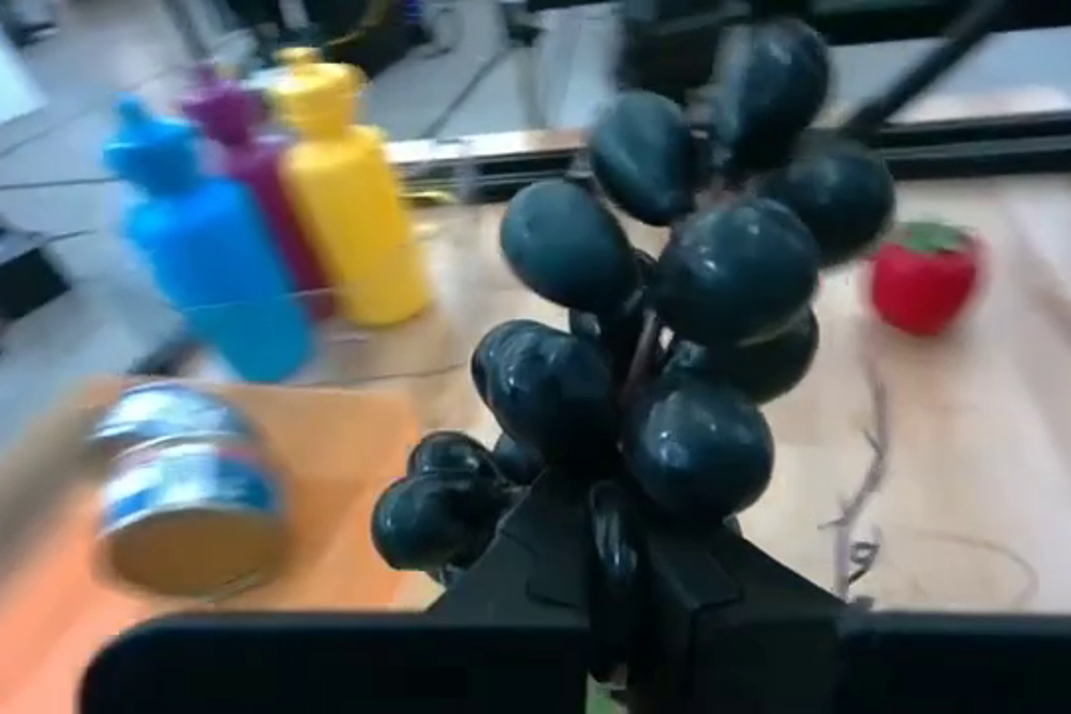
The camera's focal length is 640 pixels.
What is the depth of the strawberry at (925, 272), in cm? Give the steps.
Actual size ≈ 6.6 cm
Opposite edges: (925, 223), (925, 336)
Size in the image = 336 − 223 = 113 px
Depth = focal length × actual size ÷ size in the image = 640 × 6.6 ÷ 113 = 37.4 cm
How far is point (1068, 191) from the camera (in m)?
0.483
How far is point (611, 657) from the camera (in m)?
0.081
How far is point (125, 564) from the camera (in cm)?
30.1
